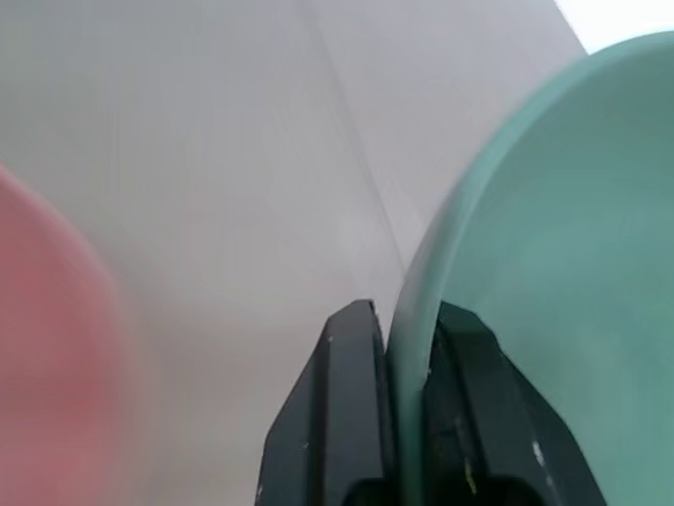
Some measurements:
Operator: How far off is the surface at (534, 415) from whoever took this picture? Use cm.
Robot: 6.5 centimetres
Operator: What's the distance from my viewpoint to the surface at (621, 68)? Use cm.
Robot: 7.6 centimetres
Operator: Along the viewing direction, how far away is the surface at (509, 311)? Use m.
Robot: 0.111 metres
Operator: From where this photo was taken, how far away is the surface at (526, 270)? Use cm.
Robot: 11.1 centimetres
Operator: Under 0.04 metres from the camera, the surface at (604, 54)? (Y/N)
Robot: N
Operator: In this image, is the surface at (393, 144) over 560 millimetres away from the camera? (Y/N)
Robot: N
